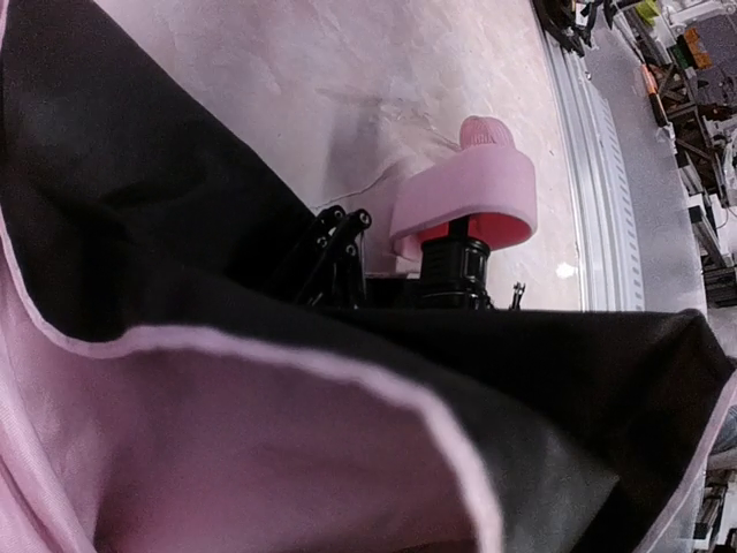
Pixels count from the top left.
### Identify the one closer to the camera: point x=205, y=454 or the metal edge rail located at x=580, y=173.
The nearer one is point x=205, y=454.

